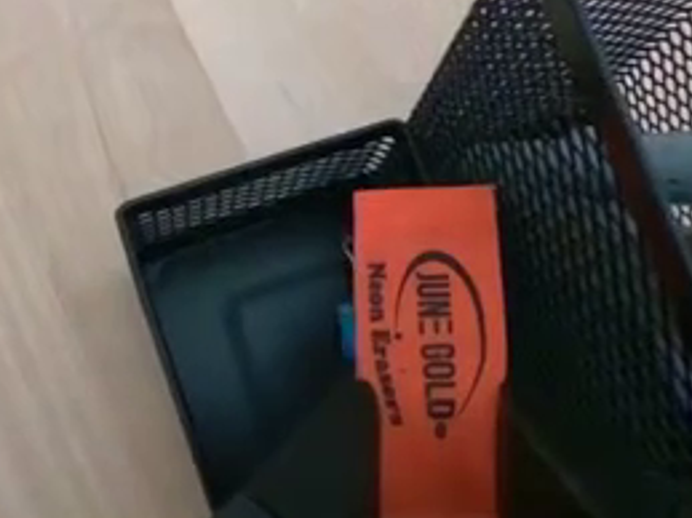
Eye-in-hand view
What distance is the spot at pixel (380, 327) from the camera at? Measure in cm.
I'd estimate 9.9 cm.
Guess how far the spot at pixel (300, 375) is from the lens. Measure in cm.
It's 17.4 cm away.
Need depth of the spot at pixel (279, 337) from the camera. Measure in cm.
I'd estimate 17.5 cm.
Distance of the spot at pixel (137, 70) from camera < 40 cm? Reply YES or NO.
YES
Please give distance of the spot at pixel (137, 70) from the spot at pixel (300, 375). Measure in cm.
Approximately 7.4 cm.
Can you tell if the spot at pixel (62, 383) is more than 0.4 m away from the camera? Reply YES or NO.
NO
